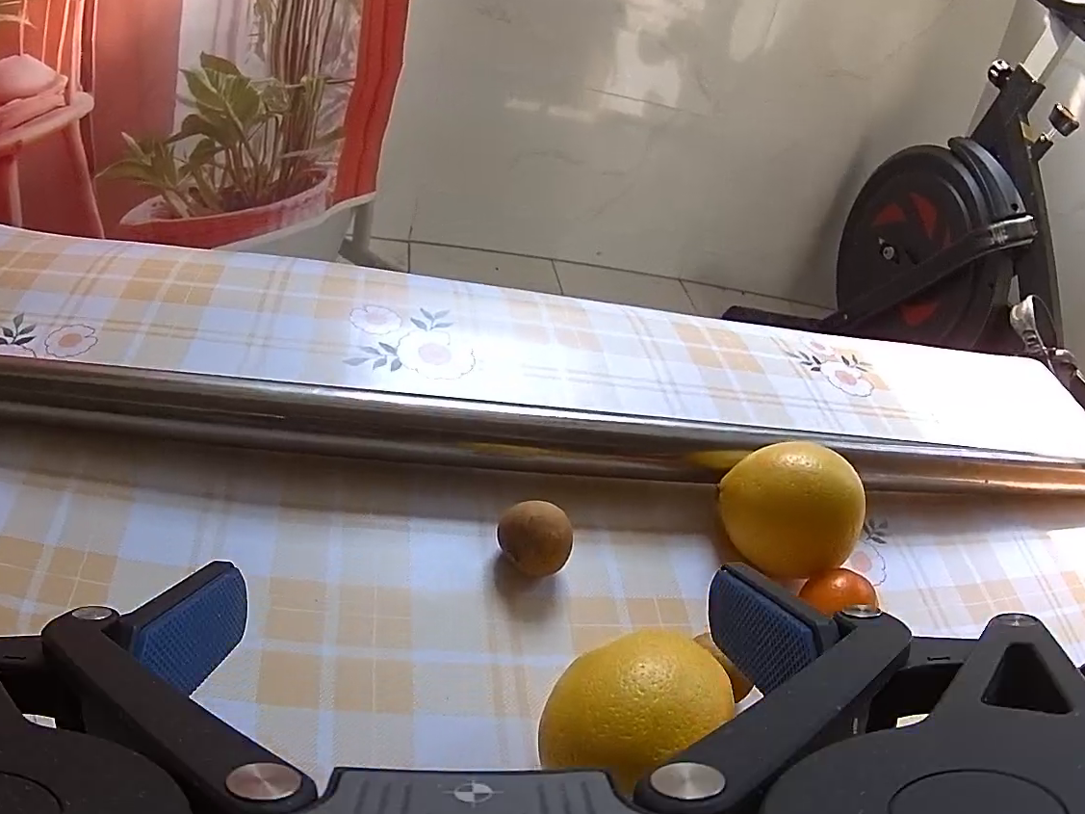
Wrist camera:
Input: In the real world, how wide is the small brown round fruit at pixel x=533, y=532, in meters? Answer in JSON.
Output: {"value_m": 0.028}
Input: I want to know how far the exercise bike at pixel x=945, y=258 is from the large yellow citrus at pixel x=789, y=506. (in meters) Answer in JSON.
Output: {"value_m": 1.085}
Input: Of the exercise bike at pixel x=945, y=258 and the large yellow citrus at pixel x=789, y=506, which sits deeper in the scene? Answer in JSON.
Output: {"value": "exercise bike"}
